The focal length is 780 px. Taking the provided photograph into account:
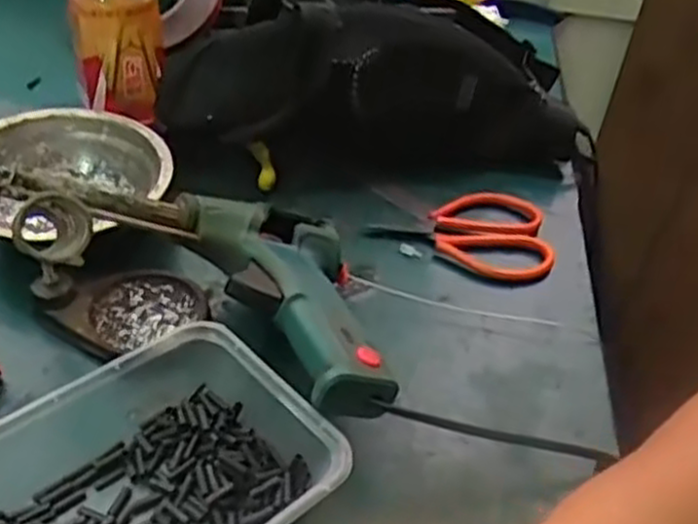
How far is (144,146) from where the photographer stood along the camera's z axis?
1.605 ft

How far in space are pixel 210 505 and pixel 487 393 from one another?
0.16 meters

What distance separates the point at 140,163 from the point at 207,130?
0.156ft

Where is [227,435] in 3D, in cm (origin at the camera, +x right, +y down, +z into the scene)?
(-5.6, 8.1, 35.7)

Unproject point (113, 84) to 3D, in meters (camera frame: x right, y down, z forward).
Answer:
(-0.161, -0.121, 0.532)

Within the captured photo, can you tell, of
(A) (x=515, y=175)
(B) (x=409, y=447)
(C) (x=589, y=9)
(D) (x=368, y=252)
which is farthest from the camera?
(C) (x=589, y=9)

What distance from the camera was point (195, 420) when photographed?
362mm

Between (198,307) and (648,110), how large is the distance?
482 mm

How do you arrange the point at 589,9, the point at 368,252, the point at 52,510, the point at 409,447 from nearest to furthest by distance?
the point at 52,510 → the point at 409,447 → the point at 368,252 → the point at 589,9

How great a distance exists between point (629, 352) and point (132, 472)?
0.70 metres

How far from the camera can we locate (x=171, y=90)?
0.49m

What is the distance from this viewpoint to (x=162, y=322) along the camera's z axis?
416 mm

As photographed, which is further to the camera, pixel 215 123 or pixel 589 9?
pixel 589 9

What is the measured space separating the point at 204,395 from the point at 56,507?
8.3cm

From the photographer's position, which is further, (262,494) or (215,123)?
(215,123)

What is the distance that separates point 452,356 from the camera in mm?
426

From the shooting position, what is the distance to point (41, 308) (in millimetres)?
407

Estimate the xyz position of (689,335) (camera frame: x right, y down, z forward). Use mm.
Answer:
(385, 83, 884)

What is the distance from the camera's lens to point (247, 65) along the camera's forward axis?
1.584ft

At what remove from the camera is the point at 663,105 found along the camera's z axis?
0.71 meters

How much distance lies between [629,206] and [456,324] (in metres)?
0.43

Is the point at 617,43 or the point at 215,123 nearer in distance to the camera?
the point at 215,123

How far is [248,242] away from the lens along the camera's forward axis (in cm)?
39.9
